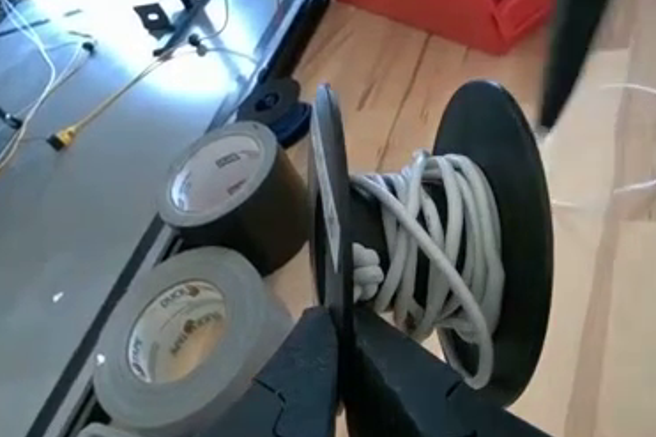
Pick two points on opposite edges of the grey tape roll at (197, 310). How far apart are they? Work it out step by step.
Actual size ≈ 13.8 cm
Edges: (121, 427), (246, 260)
Size in pixels = √((246 - 121)² + (427 - 260)²) = 209 px
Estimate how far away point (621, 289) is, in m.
0.33
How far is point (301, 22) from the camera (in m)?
0.67
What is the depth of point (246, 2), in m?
3.10
